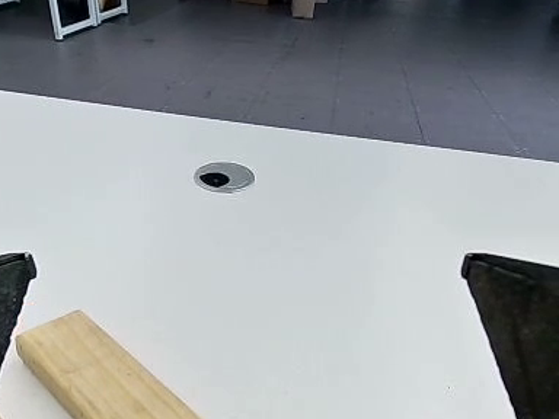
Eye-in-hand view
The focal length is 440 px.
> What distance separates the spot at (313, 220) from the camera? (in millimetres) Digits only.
374
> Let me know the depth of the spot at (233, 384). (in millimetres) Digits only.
233
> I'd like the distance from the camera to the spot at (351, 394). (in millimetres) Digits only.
235
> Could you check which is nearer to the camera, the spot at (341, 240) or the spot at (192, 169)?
spot at (341, 240)
